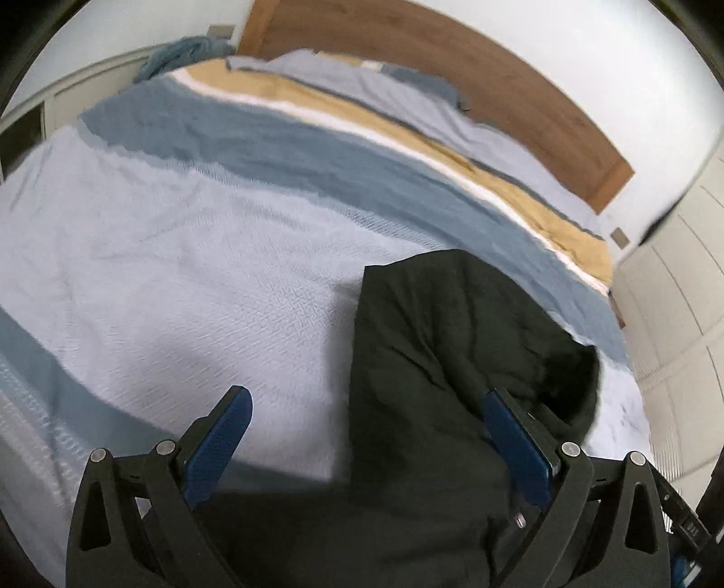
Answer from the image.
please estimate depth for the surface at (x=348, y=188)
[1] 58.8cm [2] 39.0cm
[2] 39.0cm
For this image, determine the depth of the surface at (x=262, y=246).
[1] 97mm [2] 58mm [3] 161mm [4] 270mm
[4] 270mm
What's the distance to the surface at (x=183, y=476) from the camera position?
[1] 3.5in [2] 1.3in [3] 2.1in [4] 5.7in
[3] 2.1in
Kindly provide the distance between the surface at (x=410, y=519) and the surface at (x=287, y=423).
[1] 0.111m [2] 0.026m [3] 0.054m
[1] 0.111m
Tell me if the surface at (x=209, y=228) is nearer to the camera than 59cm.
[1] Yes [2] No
[1] Yes
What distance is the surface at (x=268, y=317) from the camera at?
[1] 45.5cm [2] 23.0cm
[2] 23.0cm
